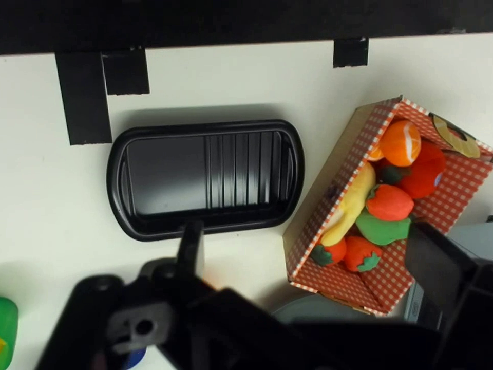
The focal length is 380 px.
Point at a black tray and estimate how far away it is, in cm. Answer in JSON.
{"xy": [203, 174], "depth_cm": 51.2}
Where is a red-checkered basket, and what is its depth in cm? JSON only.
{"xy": [460, 187], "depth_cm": 50.8}
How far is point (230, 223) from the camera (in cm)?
52.1
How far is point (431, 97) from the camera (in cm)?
54.7
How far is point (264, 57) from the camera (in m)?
0.475
